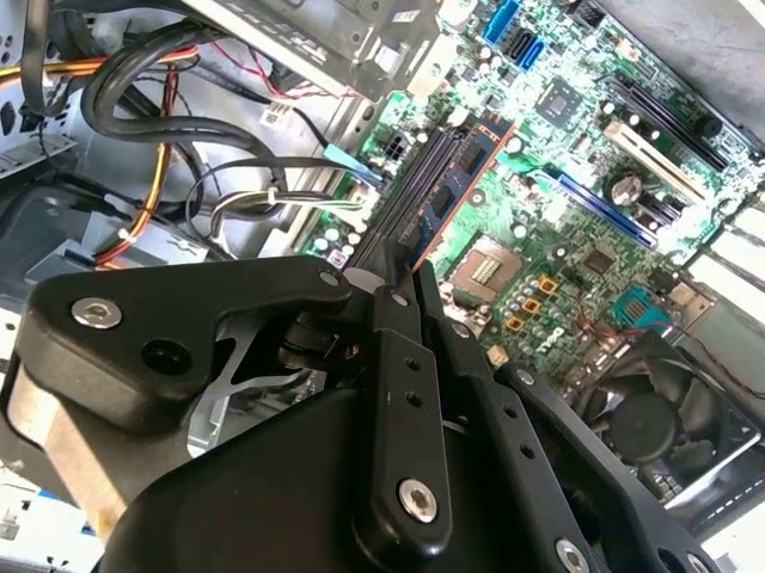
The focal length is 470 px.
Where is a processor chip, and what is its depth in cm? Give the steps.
Position in the image: (490, 265)
Edges: (469, 293), (503, 247)
Size in pixels = sqrt((503 - 469)^2 + (293 - 247)^2) = 57 px
Physical size ≈ 4.0 cm
Distance = focal length * physical size / size in pixels = 470 * 4.0 / 57 = 33.0 cm
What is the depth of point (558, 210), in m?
0.314
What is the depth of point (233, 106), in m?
0.279
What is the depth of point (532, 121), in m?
0.284
